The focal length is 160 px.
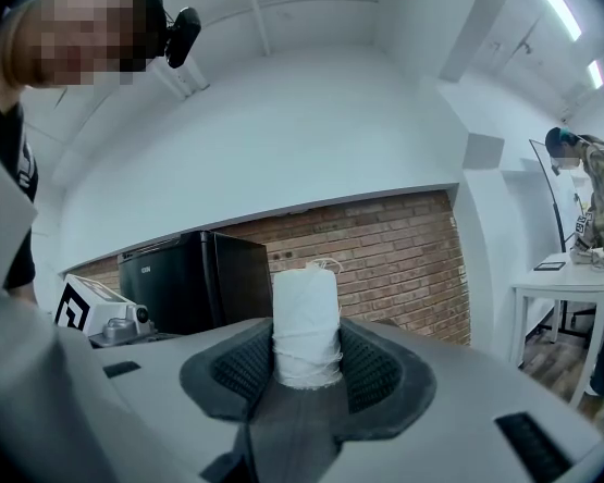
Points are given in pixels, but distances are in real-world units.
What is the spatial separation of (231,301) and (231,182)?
0.712 m

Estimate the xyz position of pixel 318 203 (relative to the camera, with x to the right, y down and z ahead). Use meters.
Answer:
(0.082, -0.192, 0.820)

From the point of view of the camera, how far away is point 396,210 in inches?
33.79

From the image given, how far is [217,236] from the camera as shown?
0.374m

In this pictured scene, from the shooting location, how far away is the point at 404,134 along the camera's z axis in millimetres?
775

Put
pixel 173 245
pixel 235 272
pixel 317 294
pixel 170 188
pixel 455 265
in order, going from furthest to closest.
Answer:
1. pixel 170 188
2. pixel 455 265
3. pixel 235 272
4. pixel 173 245
5. pixel 317 294

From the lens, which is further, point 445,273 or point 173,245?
point 445,273

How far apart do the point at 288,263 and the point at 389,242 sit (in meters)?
0.569

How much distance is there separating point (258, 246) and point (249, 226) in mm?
370

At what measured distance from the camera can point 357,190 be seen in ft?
2.514

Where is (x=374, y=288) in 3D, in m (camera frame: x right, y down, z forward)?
(0.390, 0.257, 0.820)

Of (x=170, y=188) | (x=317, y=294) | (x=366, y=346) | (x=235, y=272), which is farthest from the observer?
(x=170, y=188)

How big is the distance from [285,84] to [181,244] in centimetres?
130.3

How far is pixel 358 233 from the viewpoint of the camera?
2.857 feet

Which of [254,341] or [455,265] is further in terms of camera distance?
[455,265]

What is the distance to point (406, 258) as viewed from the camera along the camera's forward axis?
81.8 centimetres

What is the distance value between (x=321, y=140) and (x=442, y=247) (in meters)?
0.945

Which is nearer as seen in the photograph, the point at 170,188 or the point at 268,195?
the point at 268,195

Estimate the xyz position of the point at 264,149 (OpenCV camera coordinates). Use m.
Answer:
(-0.215, -0.523, 0.855)

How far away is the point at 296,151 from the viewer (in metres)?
0.830

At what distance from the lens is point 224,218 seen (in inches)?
32.74

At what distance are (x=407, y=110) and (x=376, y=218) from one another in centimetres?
79.8

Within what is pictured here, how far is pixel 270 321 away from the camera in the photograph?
0.331 feet
